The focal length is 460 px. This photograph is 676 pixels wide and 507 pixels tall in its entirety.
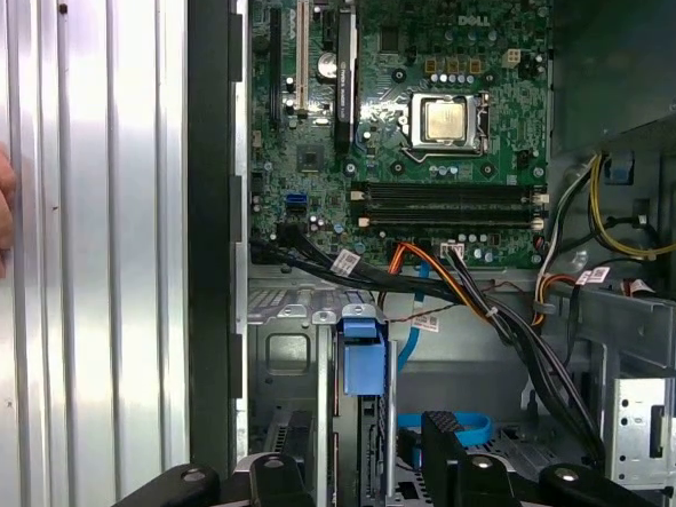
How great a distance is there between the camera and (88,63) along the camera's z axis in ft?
1.25

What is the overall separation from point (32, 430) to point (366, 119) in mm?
388

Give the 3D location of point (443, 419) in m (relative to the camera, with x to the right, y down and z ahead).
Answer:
(0.034, 0.053, 0.144)

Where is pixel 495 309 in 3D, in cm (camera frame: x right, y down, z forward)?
(11.4, 4.0, 32.5)

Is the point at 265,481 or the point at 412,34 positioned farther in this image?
the point at 412,34

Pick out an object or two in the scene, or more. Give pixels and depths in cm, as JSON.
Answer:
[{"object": "grey metal drive cage", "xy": [280, 353], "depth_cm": 38.9}, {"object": "flat silver-metal disk", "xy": [348, 429], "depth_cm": 24.1}]

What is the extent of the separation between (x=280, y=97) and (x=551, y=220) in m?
0.25

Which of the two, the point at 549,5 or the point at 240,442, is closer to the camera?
the point at 240,442

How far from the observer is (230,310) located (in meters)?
0.22

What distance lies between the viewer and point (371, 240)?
0.37 m

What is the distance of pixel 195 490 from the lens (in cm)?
9.8

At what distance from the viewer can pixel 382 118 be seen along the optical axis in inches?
14.60

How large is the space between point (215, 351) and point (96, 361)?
232mm

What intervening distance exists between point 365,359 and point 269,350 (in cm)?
17.2

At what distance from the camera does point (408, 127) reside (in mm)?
369

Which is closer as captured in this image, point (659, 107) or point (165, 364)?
point (659, 107)

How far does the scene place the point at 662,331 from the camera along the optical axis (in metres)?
0.25

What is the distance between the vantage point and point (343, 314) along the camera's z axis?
232 millimetres
